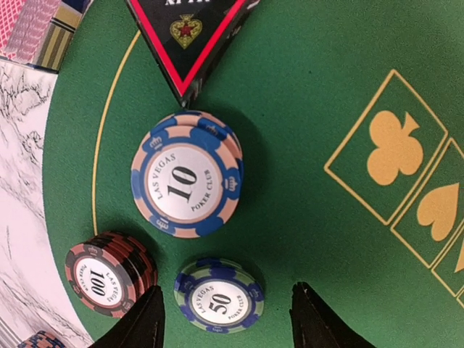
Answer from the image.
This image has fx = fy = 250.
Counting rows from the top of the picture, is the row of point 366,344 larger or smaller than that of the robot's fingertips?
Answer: Larger.
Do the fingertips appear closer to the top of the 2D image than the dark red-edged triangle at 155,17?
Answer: No.
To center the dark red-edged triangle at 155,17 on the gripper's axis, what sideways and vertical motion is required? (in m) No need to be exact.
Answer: 0.03 metres to the left; 0.11 metres up.
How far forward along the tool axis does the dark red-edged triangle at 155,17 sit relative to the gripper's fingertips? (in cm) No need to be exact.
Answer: 4 centimetres.
